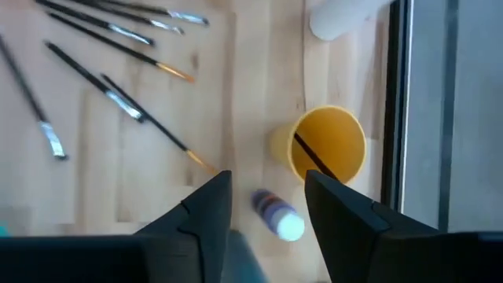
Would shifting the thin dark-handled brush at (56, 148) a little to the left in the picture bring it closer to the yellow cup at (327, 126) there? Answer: no
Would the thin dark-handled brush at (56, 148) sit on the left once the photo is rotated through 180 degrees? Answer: no
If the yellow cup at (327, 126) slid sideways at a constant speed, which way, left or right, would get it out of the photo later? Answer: left
